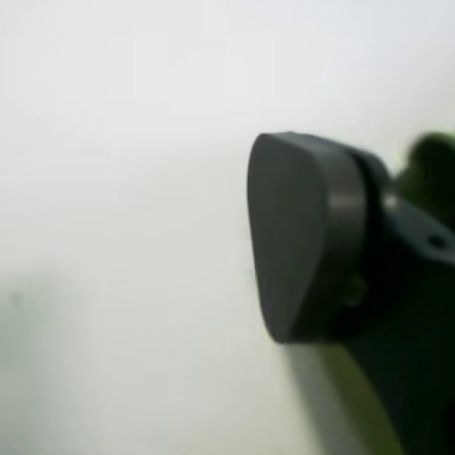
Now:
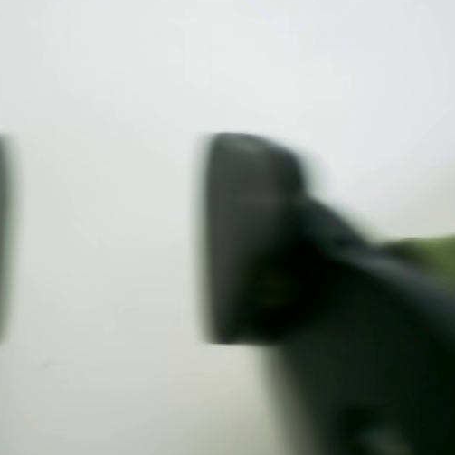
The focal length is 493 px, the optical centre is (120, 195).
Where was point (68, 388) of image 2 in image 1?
[32, 330]
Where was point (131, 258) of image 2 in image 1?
[98, 182]
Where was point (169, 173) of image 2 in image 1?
[138, 83]
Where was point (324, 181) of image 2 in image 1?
[316, 83]
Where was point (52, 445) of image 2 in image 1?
[18, 392]
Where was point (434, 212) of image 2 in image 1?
[442, 112]
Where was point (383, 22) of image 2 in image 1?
out of view
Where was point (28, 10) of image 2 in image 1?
out of view
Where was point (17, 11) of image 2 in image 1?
out of view
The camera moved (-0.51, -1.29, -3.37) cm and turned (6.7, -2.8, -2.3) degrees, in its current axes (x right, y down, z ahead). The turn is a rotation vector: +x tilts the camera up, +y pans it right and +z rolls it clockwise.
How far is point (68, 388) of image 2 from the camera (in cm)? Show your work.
Same point in image 1: (32, 330)
Lens distortion: small
Without the rotation = (32, 330) rotated by (-6.7, 2.8, 2.3) degrees = (47, 390)
Shift in x = 47 − 68 = -21 px
Pixels from centre = 47 − 120 = -73 px
Depth = (focal length × move right − pixels from centre × move ahead) / shift = (493 × (-0.51) − (-73) × (-3.37)) / (-21) = (-251.43 − 246.01) / (-21) = -497.44 / (-21) = 23.7 cm
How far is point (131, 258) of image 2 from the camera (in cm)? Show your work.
Same point in image 1: (98, 182)
Lens distortion: small
Without the rotation = (98, 182) rotated by (-6.7, 2.8, 2.3) degrees = (121, 239)
Shift in y = 239 − 258 = -19 px
Pixels from centre = 239 − 195 = 44 px
Depth = (focal length × move down − pixels from centre × move ahead) / shift = (493 × (-1.29) − 44 × (-3.37)) / (-19) = (-635.97 − (-148.28)) / (-19) = -487.69 / (-19) = 25.7 cm
